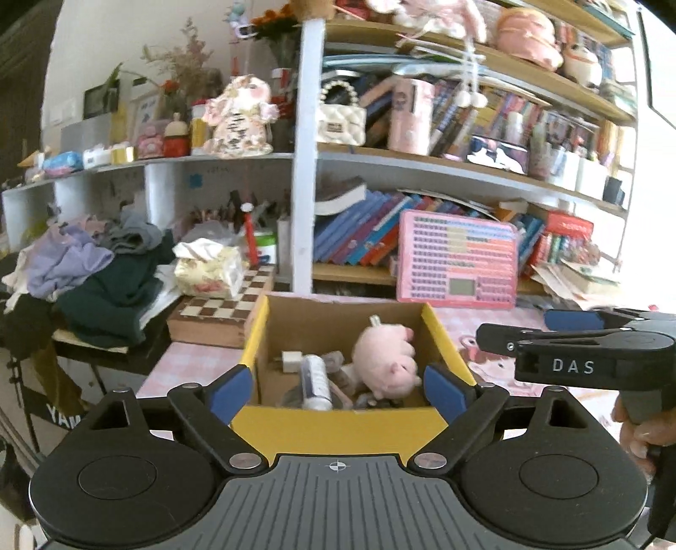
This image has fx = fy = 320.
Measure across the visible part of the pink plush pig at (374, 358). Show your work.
Actual size ≈ 7.8 cm
Edge pixels: (353, 362), (414, 353)
Size in pixels = √((414 - 353)² + (362 - 353)²) = 62 px
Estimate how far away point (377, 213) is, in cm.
74.6
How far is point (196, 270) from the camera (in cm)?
53.4
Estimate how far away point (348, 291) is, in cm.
78.4
